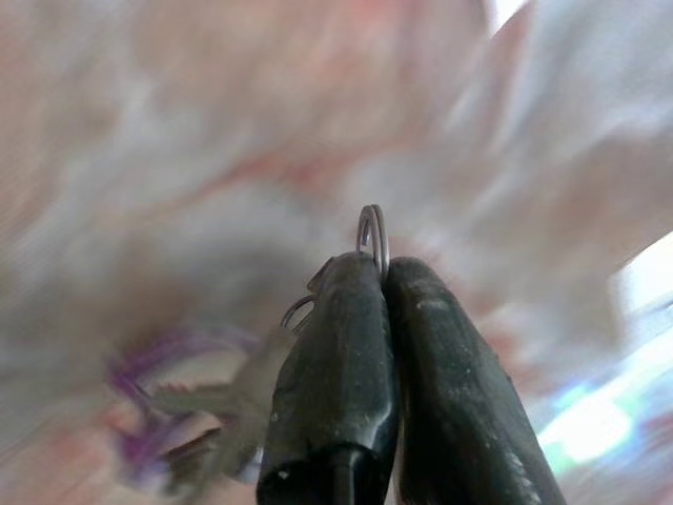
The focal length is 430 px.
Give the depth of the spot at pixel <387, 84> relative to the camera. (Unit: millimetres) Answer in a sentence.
From the viewpoint of this photo, the spot at pixel <387, 84> is 115 mm away.

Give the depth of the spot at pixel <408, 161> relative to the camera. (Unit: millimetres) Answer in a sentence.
From the viewpoint of this photo, the spot at pixel <408, 161> is 125 mm away.

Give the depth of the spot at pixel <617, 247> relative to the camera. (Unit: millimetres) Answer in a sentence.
From the viewpoint of this photo, the spot at pixel <617, 247> is 156 mm away.

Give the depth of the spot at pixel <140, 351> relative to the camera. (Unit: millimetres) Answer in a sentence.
From the viewpoint of this photo, the spot at pixel <140, 351> is 129 mm away.

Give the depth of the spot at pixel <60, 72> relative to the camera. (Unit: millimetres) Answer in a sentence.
From the viewpoint of this photo, the spot at pixel <60, 72> is 92 mm away.

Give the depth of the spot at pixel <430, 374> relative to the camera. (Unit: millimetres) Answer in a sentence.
From the viewpoint of this photo, the spot at pixel <430, 374> is 61 mm away.

